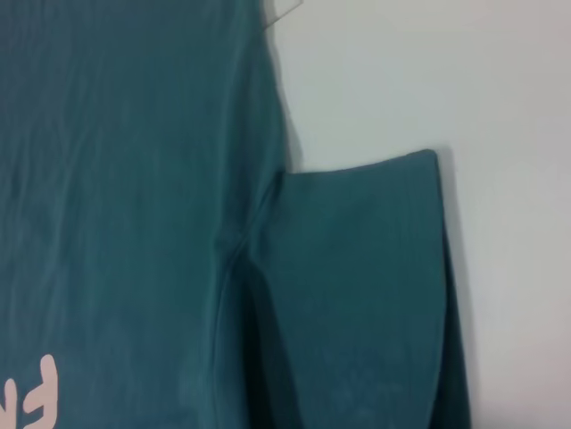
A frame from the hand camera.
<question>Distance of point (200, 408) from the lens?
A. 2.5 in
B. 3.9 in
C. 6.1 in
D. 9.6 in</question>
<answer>D</answer>
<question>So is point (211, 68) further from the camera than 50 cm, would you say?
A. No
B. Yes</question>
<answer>A</answer>
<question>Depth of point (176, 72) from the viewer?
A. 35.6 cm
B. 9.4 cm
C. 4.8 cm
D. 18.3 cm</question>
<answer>A</answer>
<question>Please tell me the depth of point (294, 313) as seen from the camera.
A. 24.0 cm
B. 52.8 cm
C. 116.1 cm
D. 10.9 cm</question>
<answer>A</answer>
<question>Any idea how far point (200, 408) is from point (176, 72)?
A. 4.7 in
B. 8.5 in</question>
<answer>B</answer>
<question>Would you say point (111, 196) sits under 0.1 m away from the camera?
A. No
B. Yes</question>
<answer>A</answer>
